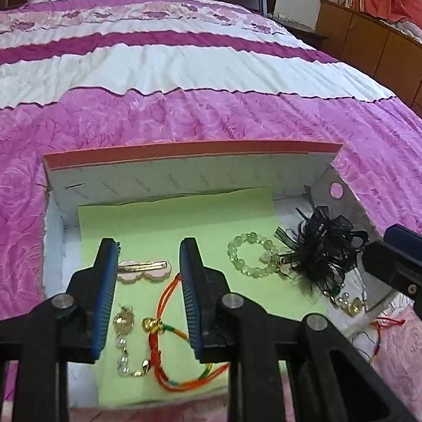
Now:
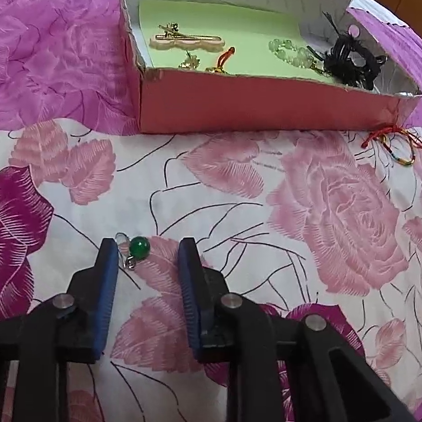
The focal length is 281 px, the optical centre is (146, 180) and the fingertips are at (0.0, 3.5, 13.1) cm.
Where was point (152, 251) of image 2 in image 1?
out of view
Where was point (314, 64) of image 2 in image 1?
[278, 266]
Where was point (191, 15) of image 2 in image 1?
[138, 223]
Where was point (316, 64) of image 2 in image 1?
[281, 266]
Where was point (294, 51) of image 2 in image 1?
[258, 245]
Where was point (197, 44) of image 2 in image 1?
[139, 276]
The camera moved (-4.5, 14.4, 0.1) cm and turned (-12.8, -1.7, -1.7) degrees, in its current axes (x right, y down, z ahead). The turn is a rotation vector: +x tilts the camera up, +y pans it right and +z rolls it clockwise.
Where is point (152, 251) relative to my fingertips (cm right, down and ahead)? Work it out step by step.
Match in image 1: out of view, so can't triangulate
Depth ~ 12.5 cm
Right of the camera = (x - centre x) * depth / focal length = (152 - 146) * 12.5 / 281 = 0.3 cm
Down from the camera = (y - centre y) * depth / focal length = (251 - 180) * 12.5 / 281 = 3.2 cm
Offset = (right, down, depth) - fingertips = (0.3, 3.2, 12.5) - (0.0, 3.5, 13.1) = (0.3, -0.3, -0.6) cm
Between the fingers? yes
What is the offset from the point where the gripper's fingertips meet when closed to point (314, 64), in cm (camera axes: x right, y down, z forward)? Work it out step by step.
Match in image 1: (278, 266)
Lens distortion: too large to triangulate
Depth ~ 22.7 cm
Right of the camera ~ 16.8 cm
Down from the camera ~ -11.7 cm
Offset = (right, down, depth) - fingertips = (16.8, -11.7, 22.7) - (0.0, 3.5, 13.1) = (16.8, -15.2, 9.6) cm
Between the fingers? no
